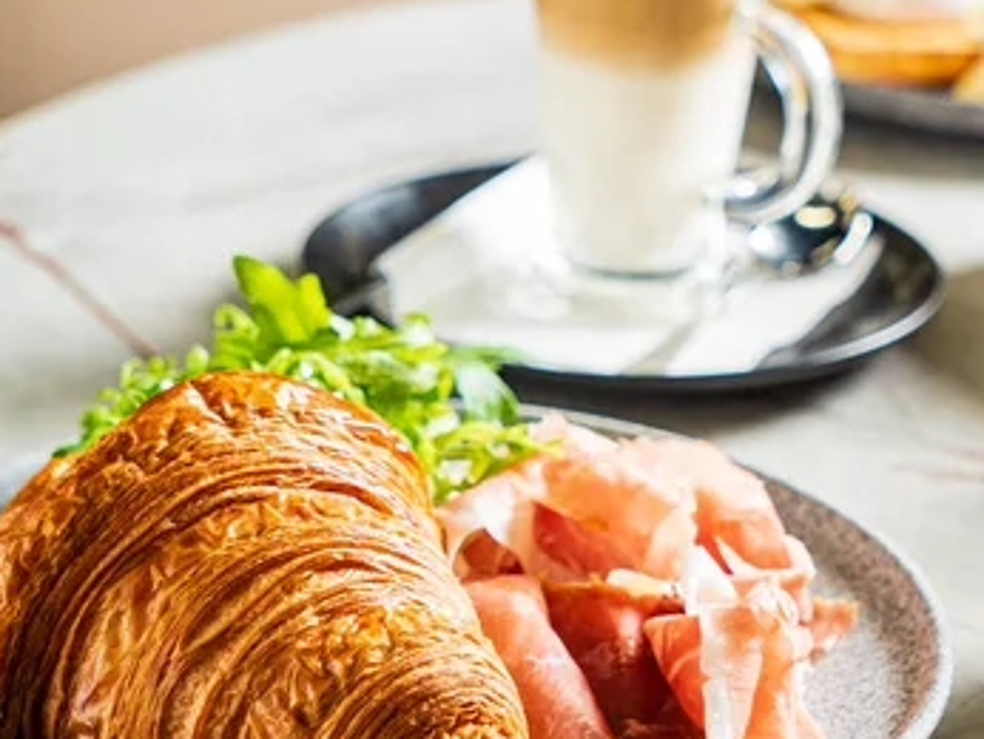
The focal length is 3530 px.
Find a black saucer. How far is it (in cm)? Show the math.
Position in the image: (797, 362)
Endpoints: (308, 248), (911, 333)
Apparent size = √((911 − 308)² + (333 − 248)²) = 609 px
Real size ≈ 16.1 cm
Depth = focal length × real size ÷ apparent size = 3530 × 16.1 ÷ 609 = 93.3 cm
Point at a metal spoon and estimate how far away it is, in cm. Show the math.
Position in the image: (774, 260)
Endpoints: (621, 370), (857, 203)
Apparent size = √((857 − 621)² + (370 − 203)²) = 289 px
Real size ≈ 7.9 cm
Depth = focal length × real size ÷ apparent size = 3530 × 7.9 ÷ 289 = 96.5 cm
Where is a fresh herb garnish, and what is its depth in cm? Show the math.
Position in the image: (354, 370)
Endpoints: (126, 365), (519, 410)
Apparent size = √((519 − 126)² + (410 − 365)²) = 396 px
Real size ≈ 8.7 cm
Depth = focal length × real size ÷ apparent size = 3530 × 8.7 ÷ 396 = 77.6 cm
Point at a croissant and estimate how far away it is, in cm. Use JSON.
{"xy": [246, 623], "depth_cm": 66.9}
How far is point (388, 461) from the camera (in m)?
0.709
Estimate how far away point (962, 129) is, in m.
1.049
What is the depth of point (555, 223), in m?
0.969
